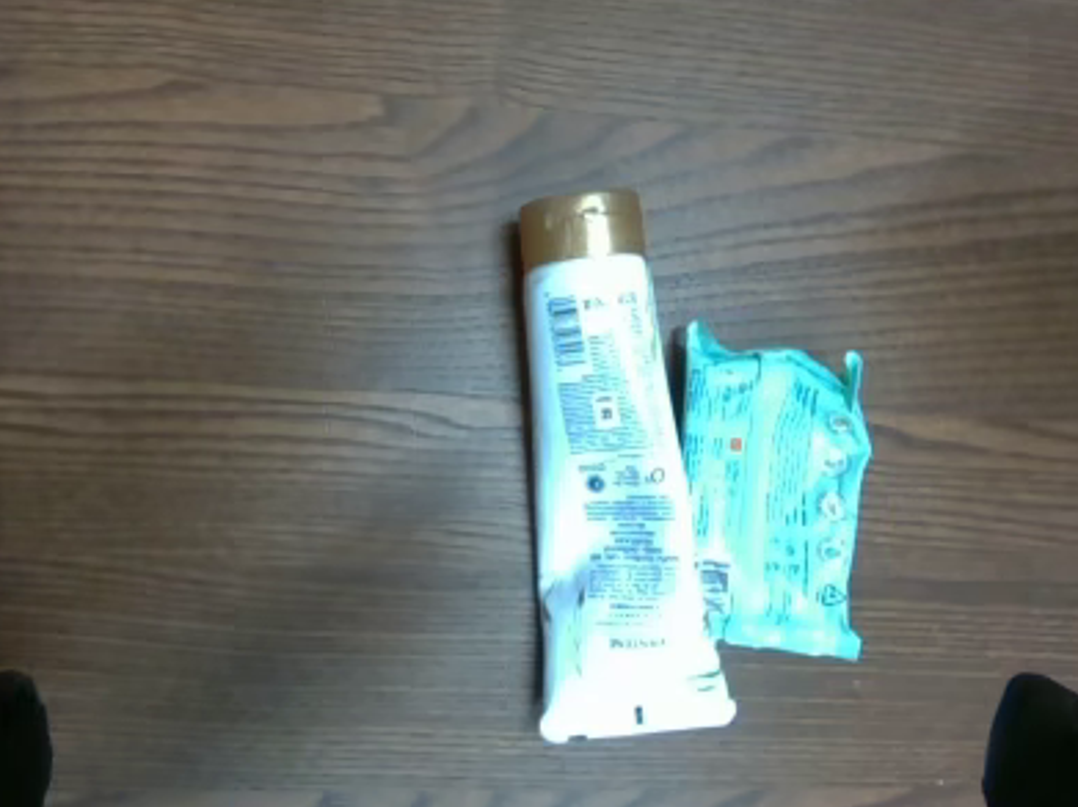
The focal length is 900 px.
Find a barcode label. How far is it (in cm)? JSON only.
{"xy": [563, 309], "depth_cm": 33.2}
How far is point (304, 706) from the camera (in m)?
0.36
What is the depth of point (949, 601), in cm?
39.1
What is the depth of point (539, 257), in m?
0.34
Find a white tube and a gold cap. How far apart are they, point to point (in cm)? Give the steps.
White tube: at (629, 662), depth ≈ 33.9 cm
Gold cap: at (588, 224), depth ≈ 33.1 cm
Difference across the image ≈ 16.5 cm
Depth difference = 33.9 - 33.1 = 0.8 cm
Straight-line distance = sqrt(difference across the image^2 + depth difference^2) = sqrt(16.5^2 + 0.8^2) = 16.5 cm
